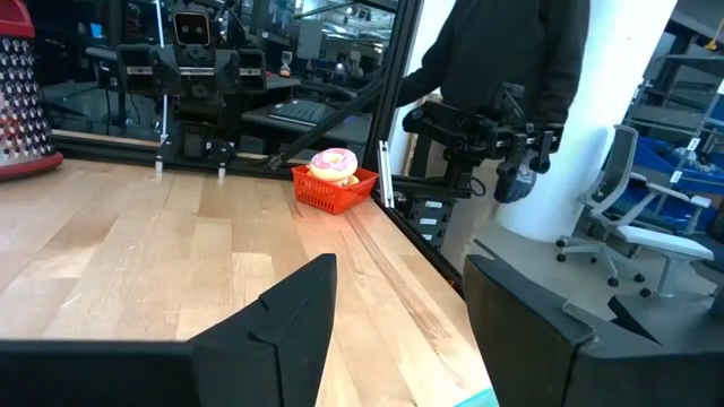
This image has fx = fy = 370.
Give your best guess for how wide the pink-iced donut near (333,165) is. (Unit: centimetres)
approximately 8.2 centimetres
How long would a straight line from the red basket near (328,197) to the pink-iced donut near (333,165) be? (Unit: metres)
approximately 0.055 metres
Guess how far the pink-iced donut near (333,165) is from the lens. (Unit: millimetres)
approximately 626 millimetres
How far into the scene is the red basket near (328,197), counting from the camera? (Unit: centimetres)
approximately 63.4 centimetres
